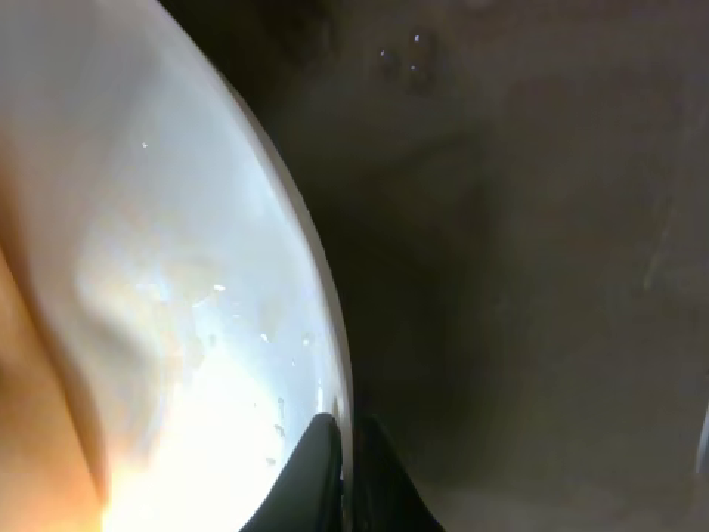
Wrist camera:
The depth of the spot at pixel (424, 380) is 3.7 inches.
Relative to the camera, the tray floor at (572, 266) sits at a depth of 3.1 inches.
A string stretched from the tray floor at (572, 266) to the spot at pixel (105, 45) would measure 4.0 inches.
